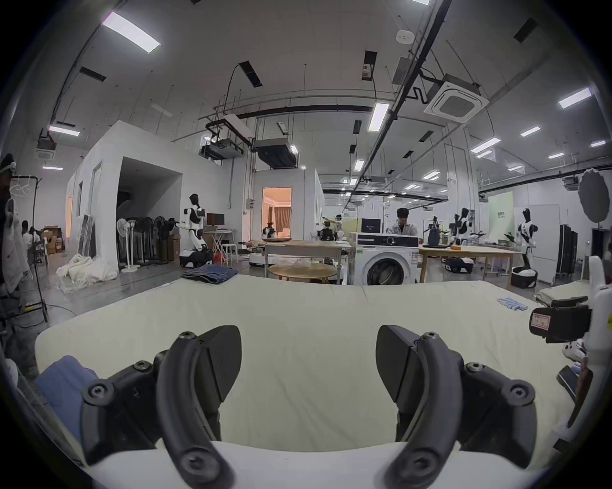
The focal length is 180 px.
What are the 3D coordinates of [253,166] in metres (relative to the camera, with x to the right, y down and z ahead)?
(-2.040, -3.063, 6.422)

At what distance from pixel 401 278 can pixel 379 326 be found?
1152 millimetres

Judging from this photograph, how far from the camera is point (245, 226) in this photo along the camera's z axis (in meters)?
6.307

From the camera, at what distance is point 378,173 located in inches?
343.30

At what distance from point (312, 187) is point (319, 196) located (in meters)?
1.125

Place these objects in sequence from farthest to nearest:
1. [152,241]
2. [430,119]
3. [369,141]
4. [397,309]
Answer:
[369,141] → [430,119] → [152,241] → [397,309]

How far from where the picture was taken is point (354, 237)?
160.4 cm

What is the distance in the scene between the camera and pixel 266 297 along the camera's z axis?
0.772 metres

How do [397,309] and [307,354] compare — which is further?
[397,309]

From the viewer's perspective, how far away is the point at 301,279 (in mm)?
1791

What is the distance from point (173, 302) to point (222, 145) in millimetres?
5764

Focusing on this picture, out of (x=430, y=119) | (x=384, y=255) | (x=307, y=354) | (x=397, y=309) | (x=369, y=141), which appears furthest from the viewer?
(x=369, y=141)

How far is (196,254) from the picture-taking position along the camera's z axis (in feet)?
10.770

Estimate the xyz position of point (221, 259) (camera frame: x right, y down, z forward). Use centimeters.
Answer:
(-209.7, 36.2, 416.8)

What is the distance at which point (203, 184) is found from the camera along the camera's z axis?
4.977 m

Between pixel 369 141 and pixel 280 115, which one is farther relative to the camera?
pixel 369 141

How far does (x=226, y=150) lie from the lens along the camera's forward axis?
16.726 feet

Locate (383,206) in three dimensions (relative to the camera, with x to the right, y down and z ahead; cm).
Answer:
(377.3, -186.3, 820.0)

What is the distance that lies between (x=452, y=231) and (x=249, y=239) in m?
6.934

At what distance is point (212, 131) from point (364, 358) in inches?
235.92

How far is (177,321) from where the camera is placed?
1.509 ft

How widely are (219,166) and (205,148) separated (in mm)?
949

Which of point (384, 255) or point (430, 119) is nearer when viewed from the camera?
point (384, 255)
